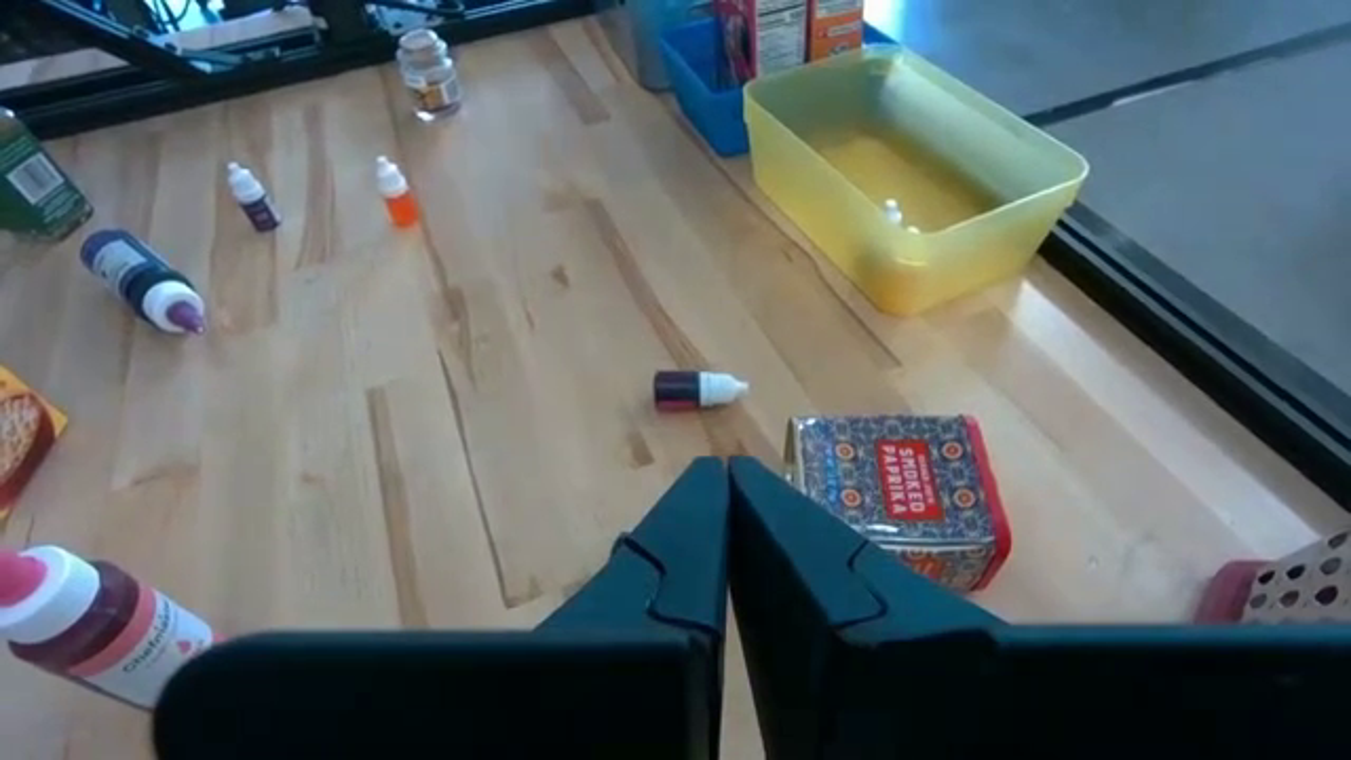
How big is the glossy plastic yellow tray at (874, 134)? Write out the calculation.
Real size ≈ 20.7 cm
Opposite edges: (745, 89), (1027, 260)
Size in the image = √((1027 − 745)² + (260 − 89)²) = 330 px
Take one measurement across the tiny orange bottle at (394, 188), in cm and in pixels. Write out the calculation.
Real size ≈ 4.6 cm
Opposite edges: (382, 158), (409, 224)
Size in the image = √((409 − 382)² + (224 − 158)²) = 71 px
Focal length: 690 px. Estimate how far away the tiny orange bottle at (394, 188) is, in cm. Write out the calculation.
Distance = focal length × real size / size in the image = 690 × 4.6 / 71 = 44.7 cm
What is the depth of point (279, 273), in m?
0.454
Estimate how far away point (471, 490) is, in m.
0.339
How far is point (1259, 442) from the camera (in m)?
0.331
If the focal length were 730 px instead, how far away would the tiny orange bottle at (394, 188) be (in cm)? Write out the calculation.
Distance = focal length × real size / size in the image = 730 × 4.6 / 71 = 47.3 cm
